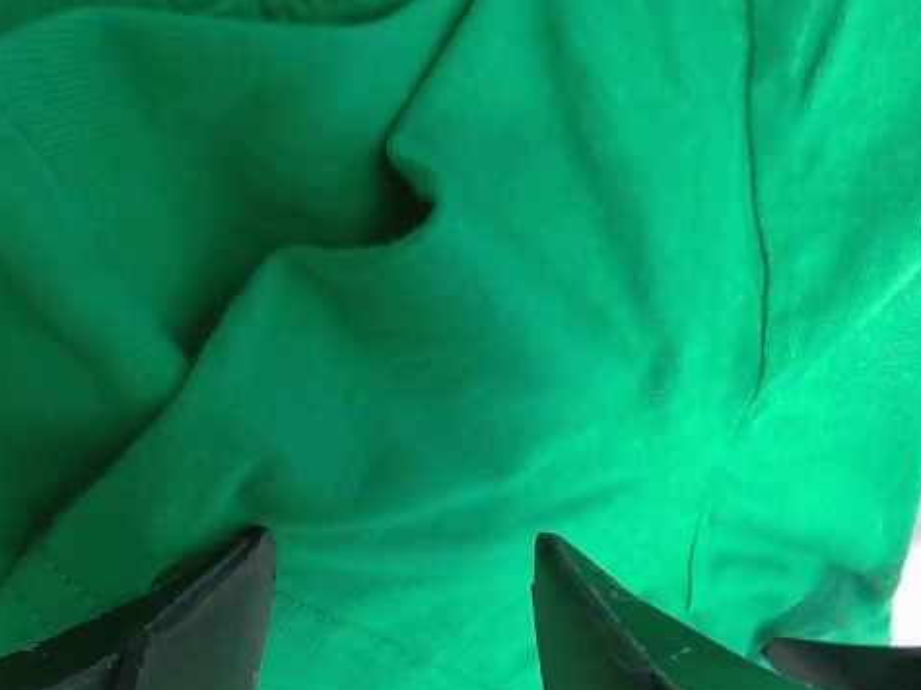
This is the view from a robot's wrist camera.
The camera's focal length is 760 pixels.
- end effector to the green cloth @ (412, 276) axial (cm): 2.8
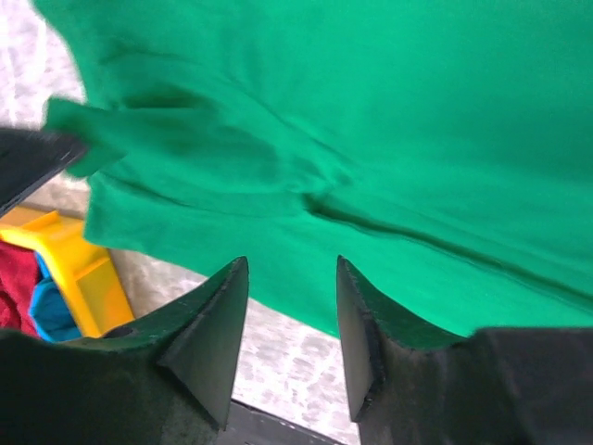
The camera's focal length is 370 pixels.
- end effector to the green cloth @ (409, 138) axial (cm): 7.5
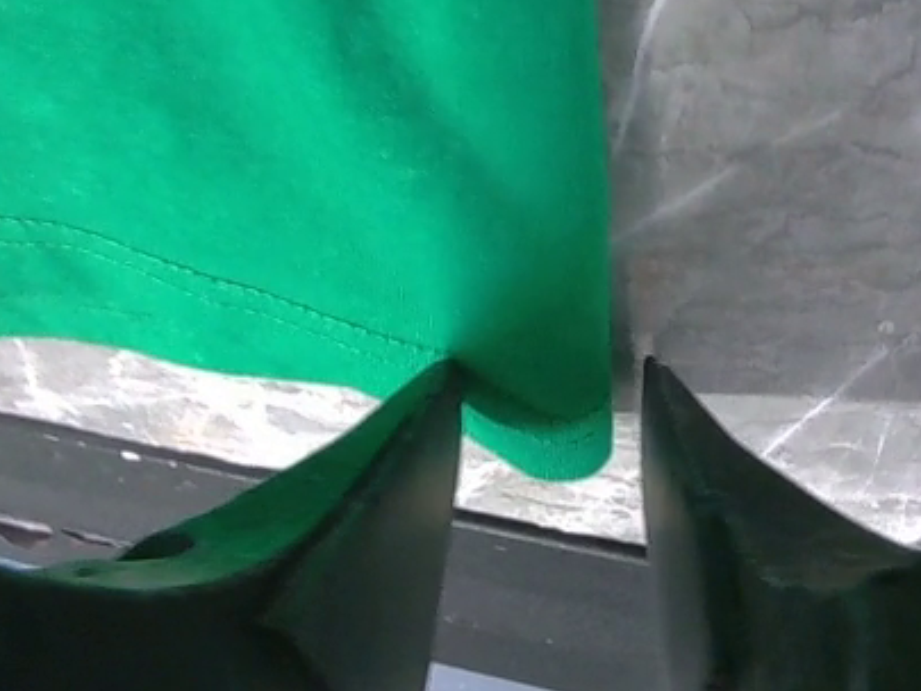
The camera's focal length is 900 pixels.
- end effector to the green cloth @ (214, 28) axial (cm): 1.2
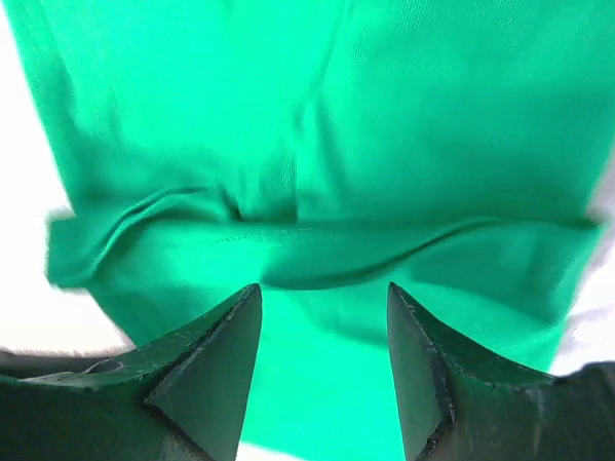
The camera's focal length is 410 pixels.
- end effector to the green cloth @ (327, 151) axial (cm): 4.3
